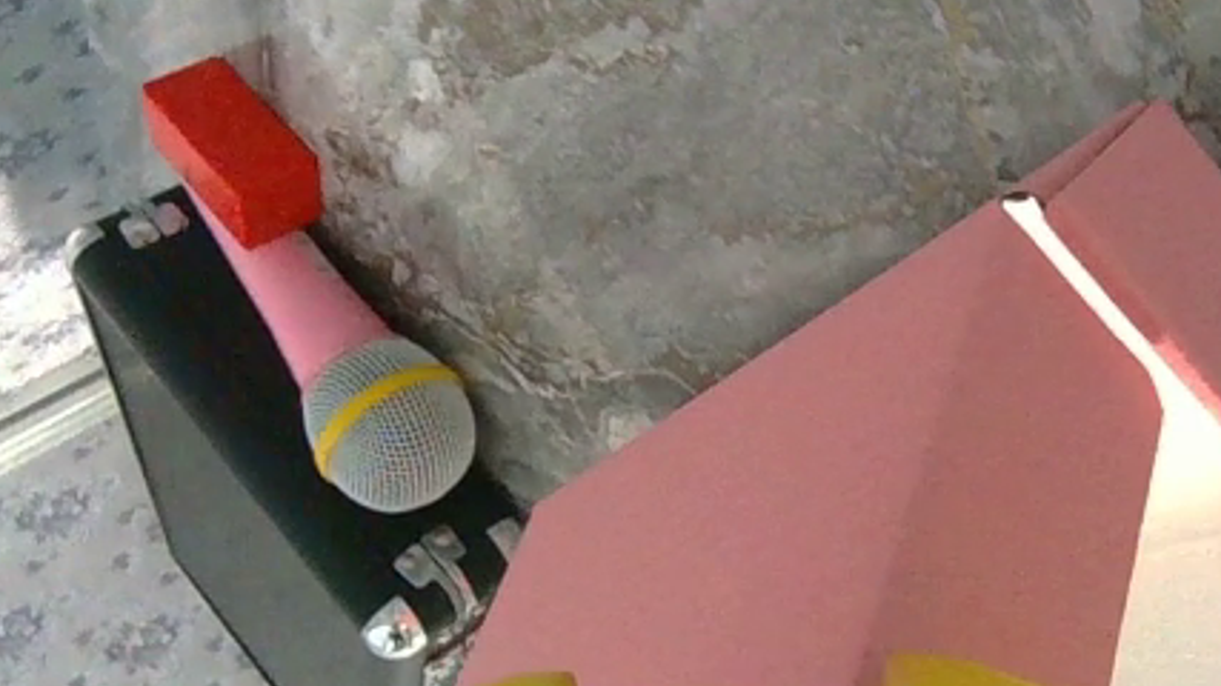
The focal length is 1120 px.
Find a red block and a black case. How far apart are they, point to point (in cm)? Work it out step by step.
Red block: at (253, 172), depth: about 36.1 cm
Black case: at (356, 607), depth: about 36.1 cm
Difference across the image: about 14.5 cm
Depth difference = 36.1 - 36.1 = 0.0 cm
Total distance = sqrt(difference across the image^2 + depth difference^2) = sqrt(14.5^2 + 0.0^2) = 14.5 cm
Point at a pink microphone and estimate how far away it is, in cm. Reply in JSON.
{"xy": [387, 415], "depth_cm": 34.2}
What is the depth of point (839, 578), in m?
0.105
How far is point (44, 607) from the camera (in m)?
0.776
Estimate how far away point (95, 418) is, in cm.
83.7
